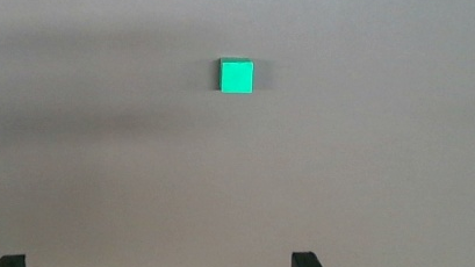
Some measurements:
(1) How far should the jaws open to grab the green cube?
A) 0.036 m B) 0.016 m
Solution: A)
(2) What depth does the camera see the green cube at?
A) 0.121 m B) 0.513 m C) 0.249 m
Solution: B)
